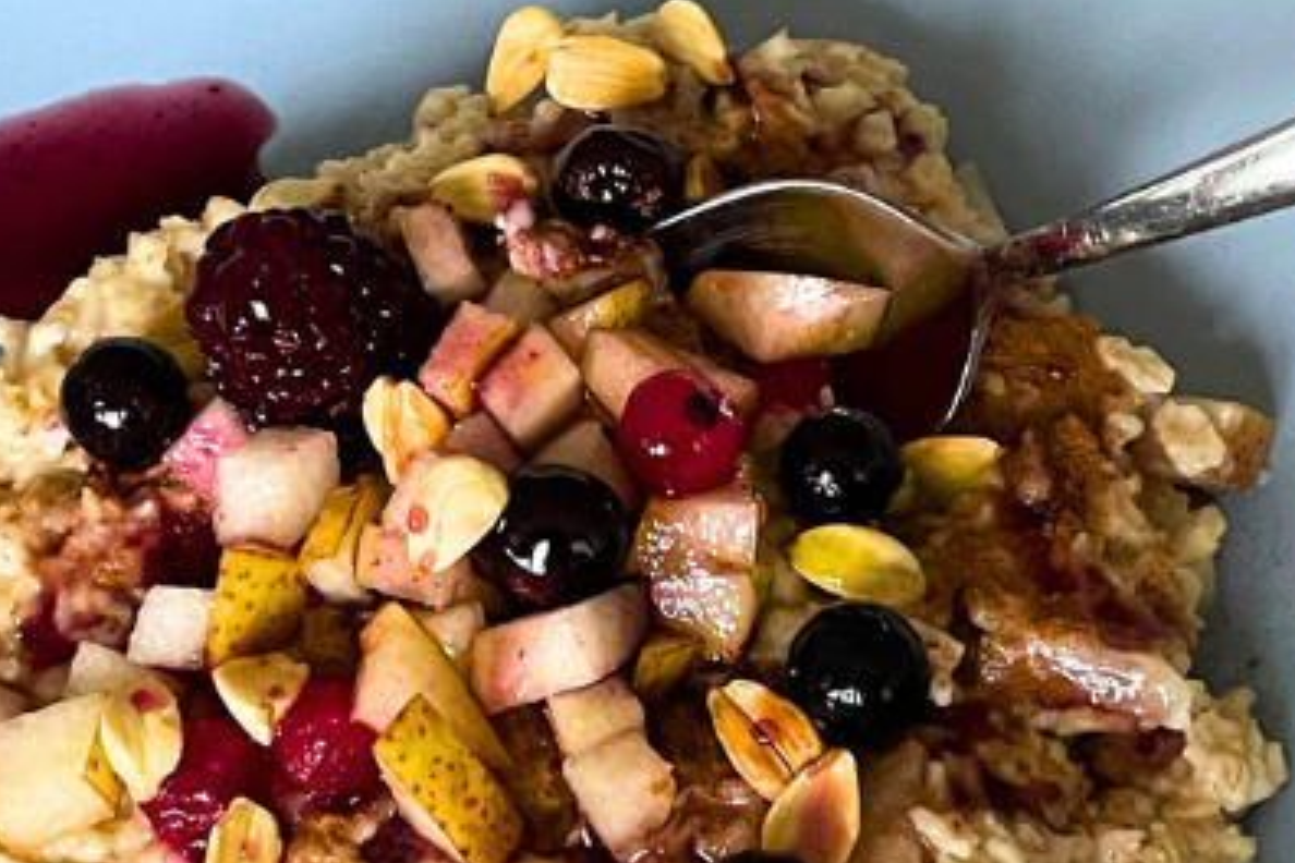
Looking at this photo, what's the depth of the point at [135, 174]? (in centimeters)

About 41.6 cm

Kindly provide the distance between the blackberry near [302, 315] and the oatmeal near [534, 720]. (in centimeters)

About 4.3 cm

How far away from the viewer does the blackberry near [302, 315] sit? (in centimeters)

About 37.2 cm

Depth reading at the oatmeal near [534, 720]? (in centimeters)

About 36.2 cm

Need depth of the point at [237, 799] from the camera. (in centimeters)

About 35.7 cm

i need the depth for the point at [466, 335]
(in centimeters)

About 37.3 cm

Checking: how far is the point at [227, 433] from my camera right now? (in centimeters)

About 37.7 cm

